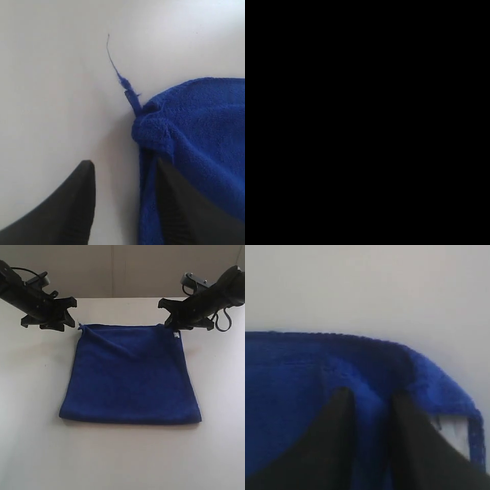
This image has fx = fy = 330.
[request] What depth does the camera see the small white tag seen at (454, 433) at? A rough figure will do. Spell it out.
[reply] One hundred thirty-three millimetres.
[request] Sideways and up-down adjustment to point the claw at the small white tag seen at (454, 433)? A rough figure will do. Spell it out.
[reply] Thirty-five millimetres right and fifteen millimetres down.
